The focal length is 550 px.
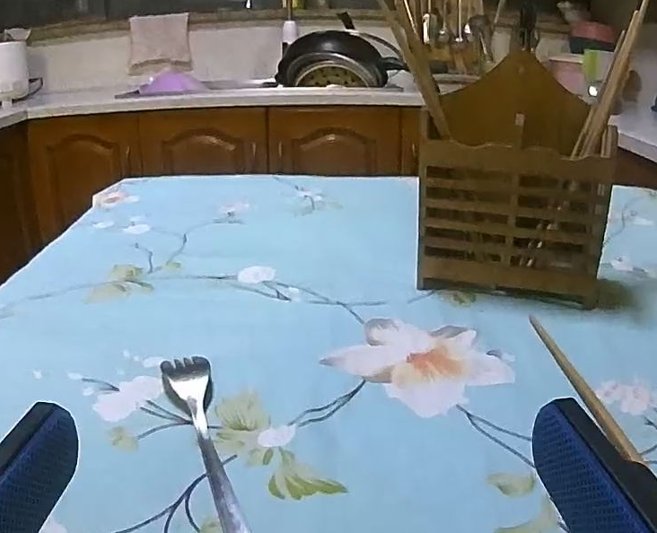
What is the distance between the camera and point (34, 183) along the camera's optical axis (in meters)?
1.451

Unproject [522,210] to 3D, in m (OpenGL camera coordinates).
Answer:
(0.141, 0.040, -0.385)

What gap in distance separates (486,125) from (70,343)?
35.3cm

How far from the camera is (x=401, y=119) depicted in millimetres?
1418

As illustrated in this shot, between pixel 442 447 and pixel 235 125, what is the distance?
1279 millimetres

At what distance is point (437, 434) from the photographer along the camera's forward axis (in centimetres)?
26.8

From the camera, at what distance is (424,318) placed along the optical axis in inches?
14.96

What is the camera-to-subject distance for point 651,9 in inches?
59.04

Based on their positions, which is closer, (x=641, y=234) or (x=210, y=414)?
(x=210, y=414)

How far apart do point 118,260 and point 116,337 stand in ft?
0.459

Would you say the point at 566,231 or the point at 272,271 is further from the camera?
the point at 272,271

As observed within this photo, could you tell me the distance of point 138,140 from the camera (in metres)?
1.420

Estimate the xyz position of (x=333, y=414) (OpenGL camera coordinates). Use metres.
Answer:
(0.003, -0.077, -0.283)

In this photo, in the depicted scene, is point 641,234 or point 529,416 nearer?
point 529,416

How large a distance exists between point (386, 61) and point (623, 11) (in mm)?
1015

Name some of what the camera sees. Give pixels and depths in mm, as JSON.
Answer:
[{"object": "steel fork", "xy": [217, 470], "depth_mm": 240}]

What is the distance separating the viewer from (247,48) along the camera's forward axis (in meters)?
1.835

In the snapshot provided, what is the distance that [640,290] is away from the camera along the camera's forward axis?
415mm
